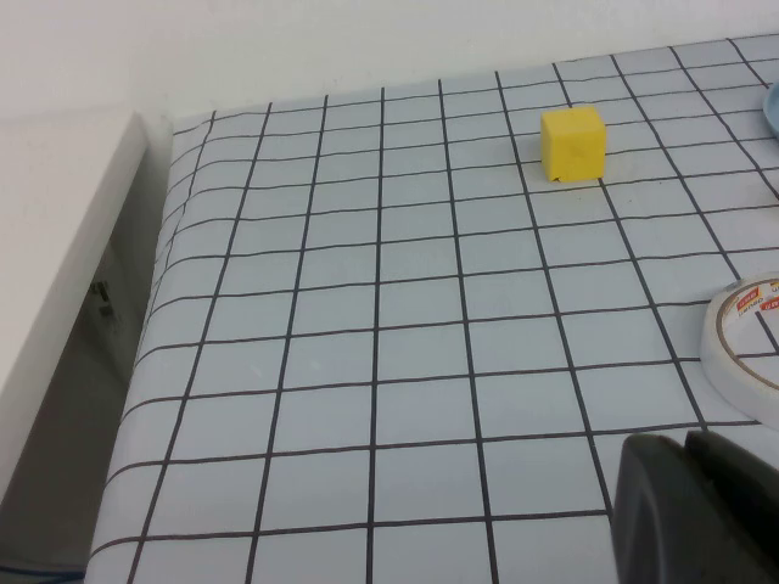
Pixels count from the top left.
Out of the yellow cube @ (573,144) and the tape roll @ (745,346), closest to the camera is the tape roll.
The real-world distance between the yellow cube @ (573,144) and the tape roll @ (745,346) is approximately 7 inches.
